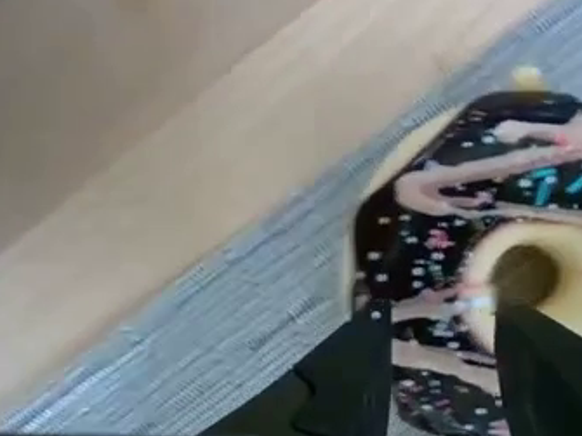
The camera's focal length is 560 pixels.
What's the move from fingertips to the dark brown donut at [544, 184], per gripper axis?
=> 0.024 m right, 0.024 m up and 0.014 m forward.
